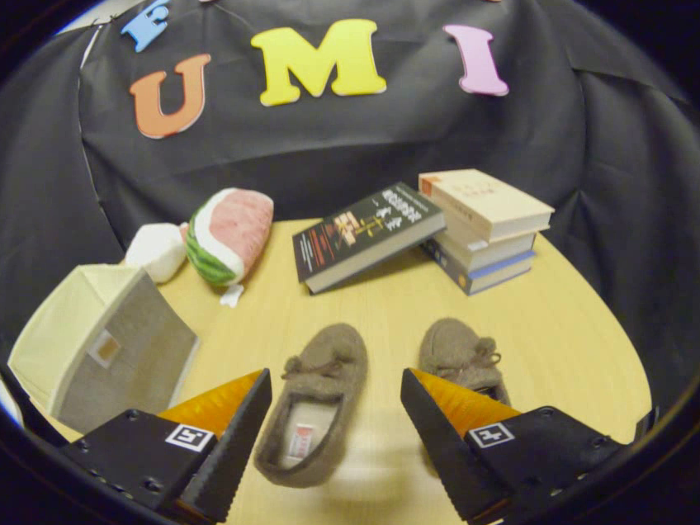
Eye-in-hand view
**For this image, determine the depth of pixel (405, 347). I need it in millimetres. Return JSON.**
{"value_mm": 316}

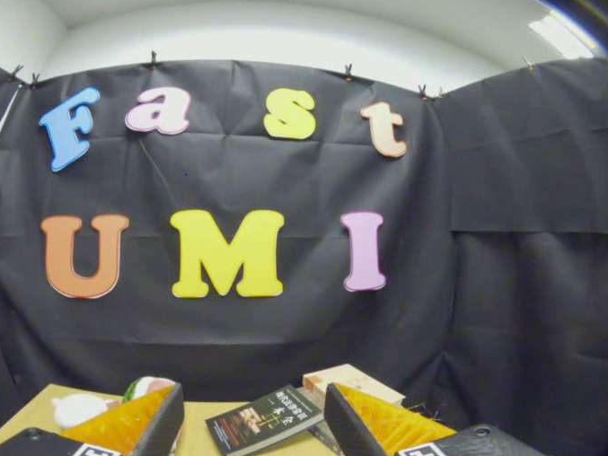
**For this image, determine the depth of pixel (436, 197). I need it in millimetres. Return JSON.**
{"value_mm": 1134}

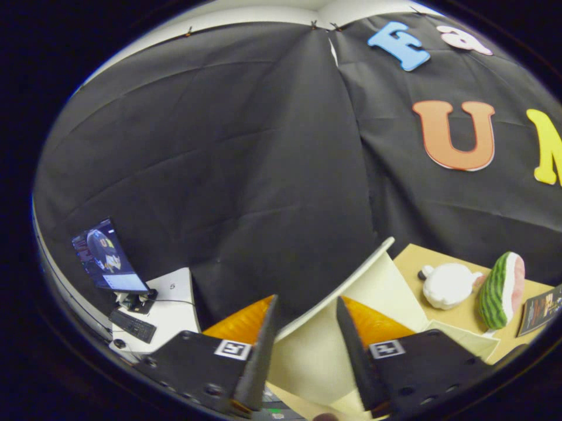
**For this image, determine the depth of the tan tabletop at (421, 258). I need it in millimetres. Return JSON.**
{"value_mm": 546}

